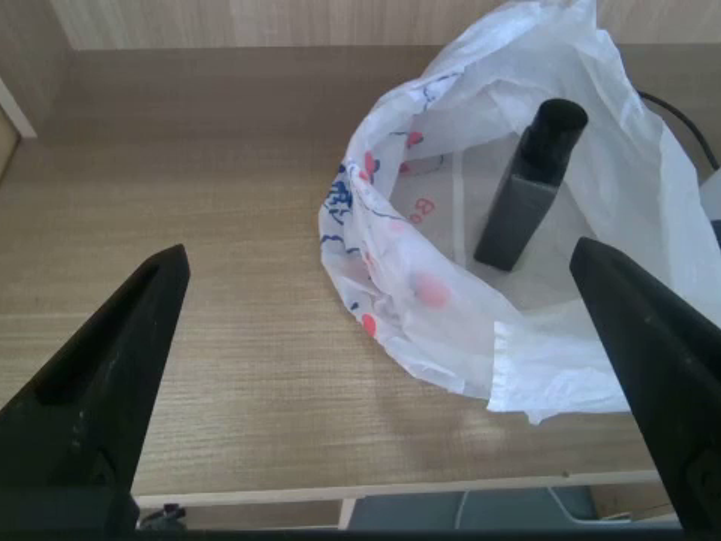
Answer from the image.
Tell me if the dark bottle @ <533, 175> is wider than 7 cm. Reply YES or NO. NO
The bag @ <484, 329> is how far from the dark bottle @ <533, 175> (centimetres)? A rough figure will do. 11 cm
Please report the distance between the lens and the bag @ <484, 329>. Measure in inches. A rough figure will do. 11 in
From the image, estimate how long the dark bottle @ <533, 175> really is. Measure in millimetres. 129 mm
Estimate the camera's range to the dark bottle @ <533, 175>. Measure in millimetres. 311 mm
